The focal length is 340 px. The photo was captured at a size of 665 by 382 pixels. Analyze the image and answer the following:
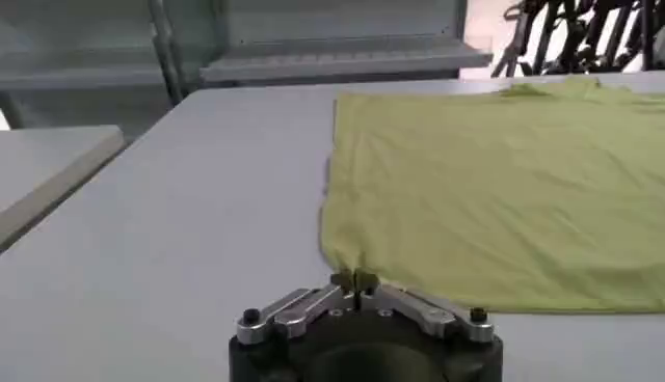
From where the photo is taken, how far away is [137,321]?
0.675 ft

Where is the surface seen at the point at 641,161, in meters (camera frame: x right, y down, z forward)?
(0.308, -0.034, 0.340)

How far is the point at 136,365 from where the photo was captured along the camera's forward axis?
182 millimetres

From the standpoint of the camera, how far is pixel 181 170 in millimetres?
368

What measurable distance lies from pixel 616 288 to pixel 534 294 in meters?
0.051

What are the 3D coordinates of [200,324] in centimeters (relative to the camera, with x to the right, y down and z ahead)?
(-7.9, 7.7, 20.2)

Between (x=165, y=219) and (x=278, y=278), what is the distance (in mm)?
129

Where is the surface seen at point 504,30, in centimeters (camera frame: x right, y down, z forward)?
(68.1, -65.6, 135.6)

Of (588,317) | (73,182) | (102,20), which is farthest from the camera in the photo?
(102,20)

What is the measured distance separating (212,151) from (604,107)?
527 mm

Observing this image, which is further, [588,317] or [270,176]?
[270,176]

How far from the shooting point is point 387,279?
224mm

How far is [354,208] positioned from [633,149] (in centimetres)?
31.5

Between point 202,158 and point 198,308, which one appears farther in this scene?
point 202,158

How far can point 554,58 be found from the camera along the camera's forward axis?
118.7 centimetres

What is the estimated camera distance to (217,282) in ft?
0.753

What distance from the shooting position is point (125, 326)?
0.666 ft

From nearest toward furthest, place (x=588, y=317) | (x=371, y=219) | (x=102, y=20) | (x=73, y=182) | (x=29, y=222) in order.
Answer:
(x=588, y=317)
(x=371, y=219)
(x=29, y=222)
(x=73, y=182)
(x=102, y=20)

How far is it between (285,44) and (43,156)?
103.9 centimetres

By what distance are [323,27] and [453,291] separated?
51.74 inches

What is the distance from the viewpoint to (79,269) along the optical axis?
0.246 m

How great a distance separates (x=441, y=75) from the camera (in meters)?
1.364
